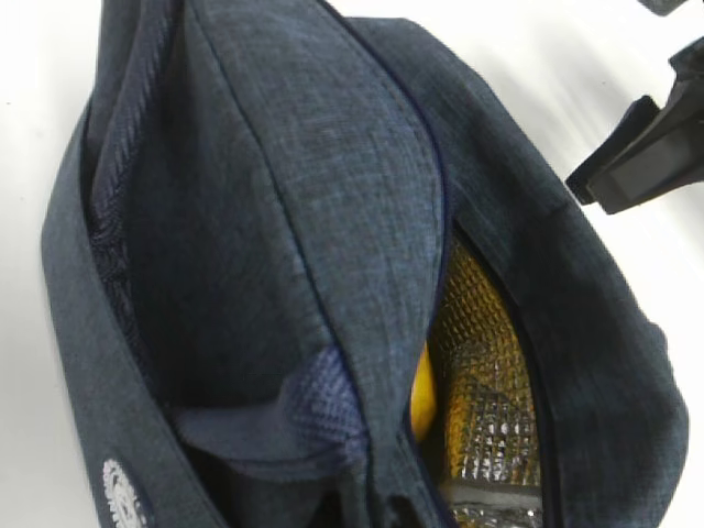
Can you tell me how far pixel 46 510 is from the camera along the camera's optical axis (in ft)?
0.871

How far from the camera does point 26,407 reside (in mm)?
276

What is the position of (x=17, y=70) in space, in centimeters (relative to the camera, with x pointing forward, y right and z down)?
(33.1, -20.5, -10.9)

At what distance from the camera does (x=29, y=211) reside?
12.10 inches

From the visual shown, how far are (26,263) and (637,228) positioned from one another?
1.395 ft

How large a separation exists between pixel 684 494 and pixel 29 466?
40.9 cm

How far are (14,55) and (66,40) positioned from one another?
1.25 inches

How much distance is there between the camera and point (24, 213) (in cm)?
30.6

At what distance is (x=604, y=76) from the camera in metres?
0.471

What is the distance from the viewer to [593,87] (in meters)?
0.463

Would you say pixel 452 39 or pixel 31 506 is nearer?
pixel 31 506

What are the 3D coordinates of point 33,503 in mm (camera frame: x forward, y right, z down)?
(265, -157, 124)

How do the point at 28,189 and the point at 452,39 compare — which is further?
the point at 452,39

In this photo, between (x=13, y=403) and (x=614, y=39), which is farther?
(x=614, y=39)

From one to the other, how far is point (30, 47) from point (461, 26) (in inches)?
12.26

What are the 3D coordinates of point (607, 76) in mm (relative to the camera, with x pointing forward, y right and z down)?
(472, 219, -151)

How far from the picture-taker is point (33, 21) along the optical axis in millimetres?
345

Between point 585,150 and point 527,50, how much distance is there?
97 mm

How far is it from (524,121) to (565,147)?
40mm

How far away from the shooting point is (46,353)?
28.7 centimetres

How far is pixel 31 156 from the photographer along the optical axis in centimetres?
31.7
